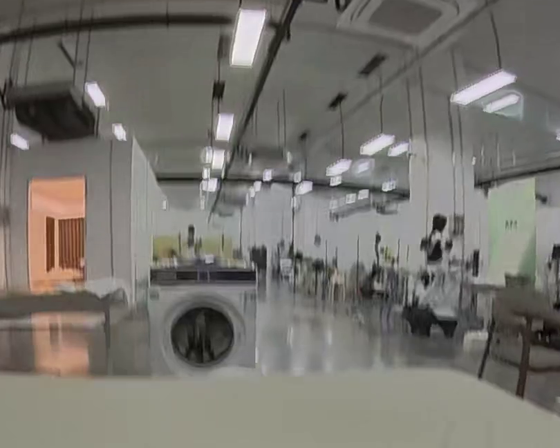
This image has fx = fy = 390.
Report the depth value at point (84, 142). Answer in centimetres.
~658.9 centimetres

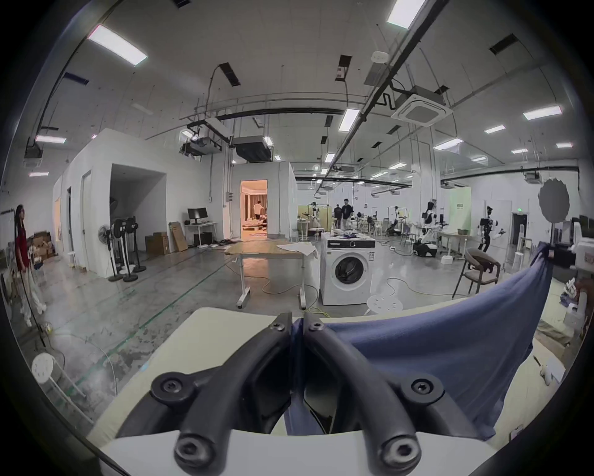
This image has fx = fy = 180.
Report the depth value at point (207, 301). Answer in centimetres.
~205.4 centimetres

